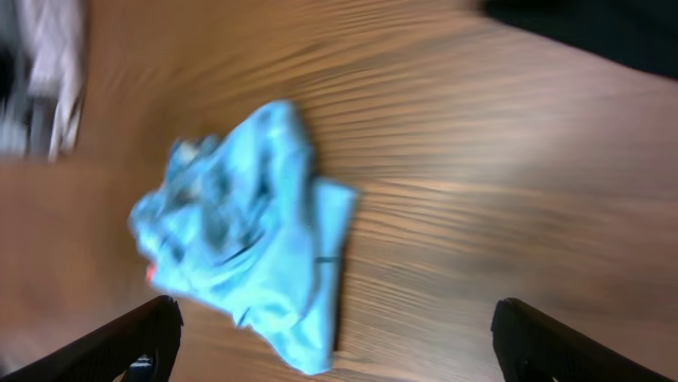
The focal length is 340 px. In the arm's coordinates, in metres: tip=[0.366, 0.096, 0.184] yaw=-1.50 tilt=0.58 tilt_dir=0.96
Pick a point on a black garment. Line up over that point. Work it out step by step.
Black garment: at (625, 30)
Where the gripper would land: (451, 218)
Gap right in the picture ~ 0.099 m
Gap up in the picture ~ 0.122 m
Picture right, in the arm's axes = (cos(yaw), sin(yaw)) = (cos(-1.50), sin(-1.50)) = (0.071, -0.997)
Picture up, in the arm's axes = (-sin(yaw), cos(yaw)) = (0.997, 0.071)
Move = gap right * picture right + gap up * picture up = 0.099 * (0.071, -0.997) + 0.122 * (0.997, 0.071) = (0.129, -0.090) m
Goal = tip + move = (0.366, 0.096) + (0.129, -0.090) = (0.495, 0.006) m
Distance to move = sqrt(0.129**2 + (-0.090)**2) = 0.157 m
Lined up before the move (within 0.02 m)? 0.157 >= 0.02, so no
